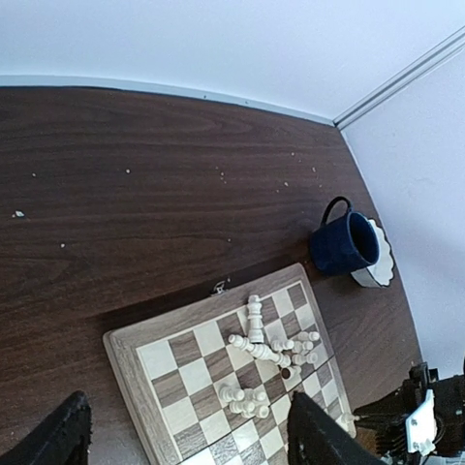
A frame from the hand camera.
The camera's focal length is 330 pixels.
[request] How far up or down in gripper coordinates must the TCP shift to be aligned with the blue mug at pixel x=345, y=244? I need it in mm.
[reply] 94 down
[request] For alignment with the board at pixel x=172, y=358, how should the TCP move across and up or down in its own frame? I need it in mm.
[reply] 16 to the left, 138 down
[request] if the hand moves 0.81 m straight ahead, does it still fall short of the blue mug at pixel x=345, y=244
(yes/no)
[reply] no
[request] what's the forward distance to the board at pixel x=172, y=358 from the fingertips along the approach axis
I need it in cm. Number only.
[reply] 16.4
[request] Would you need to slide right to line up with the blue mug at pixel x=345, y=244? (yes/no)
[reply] yes
